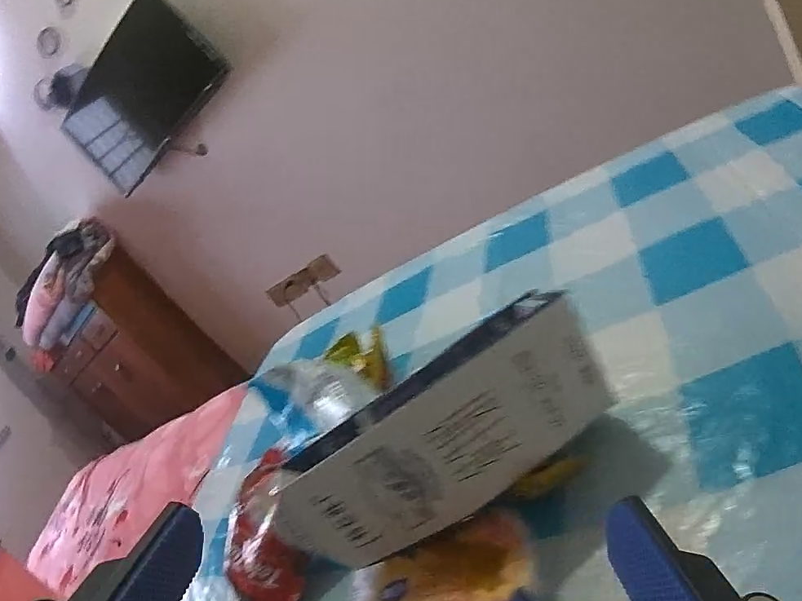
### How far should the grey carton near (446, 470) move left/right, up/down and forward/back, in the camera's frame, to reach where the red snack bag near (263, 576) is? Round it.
Left by 9 cm; down by 7 cm; forward by 6 cm.

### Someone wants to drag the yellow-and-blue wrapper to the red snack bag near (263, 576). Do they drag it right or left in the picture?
Left.

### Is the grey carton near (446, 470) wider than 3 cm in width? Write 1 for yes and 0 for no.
1

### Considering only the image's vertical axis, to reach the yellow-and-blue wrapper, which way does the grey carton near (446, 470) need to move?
Down.

